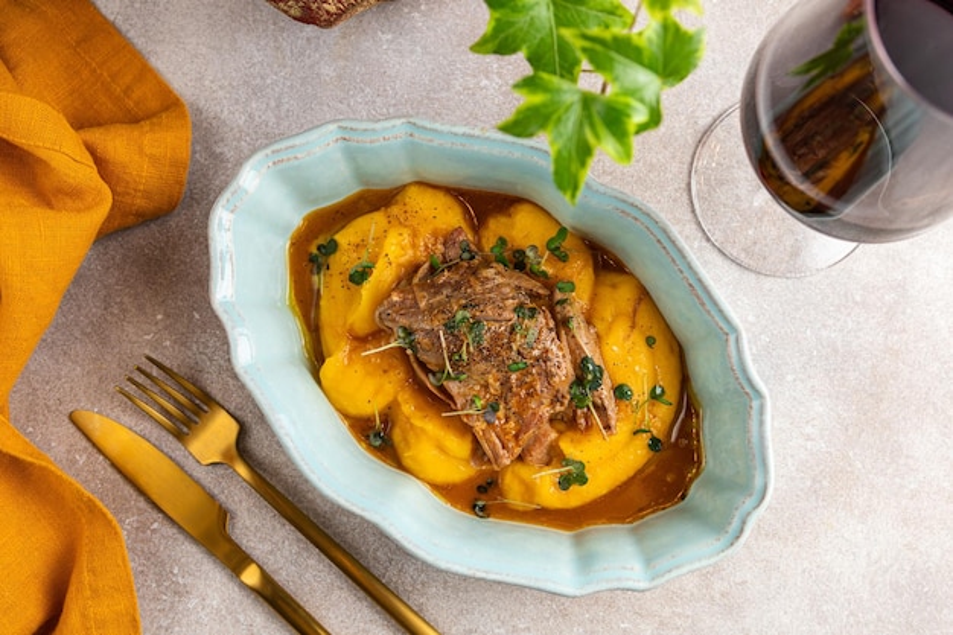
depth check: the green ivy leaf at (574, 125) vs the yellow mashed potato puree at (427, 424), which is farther The farther one is the yellow mashed potato puree.
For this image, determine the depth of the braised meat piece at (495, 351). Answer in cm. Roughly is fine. About 56 cm.
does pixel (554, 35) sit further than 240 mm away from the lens yes
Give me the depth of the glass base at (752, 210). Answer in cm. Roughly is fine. Around 59 cm.
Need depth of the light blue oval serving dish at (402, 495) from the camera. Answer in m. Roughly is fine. The depth is 0.57 m.
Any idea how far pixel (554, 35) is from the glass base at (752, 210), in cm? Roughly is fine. It's about 18 cm.
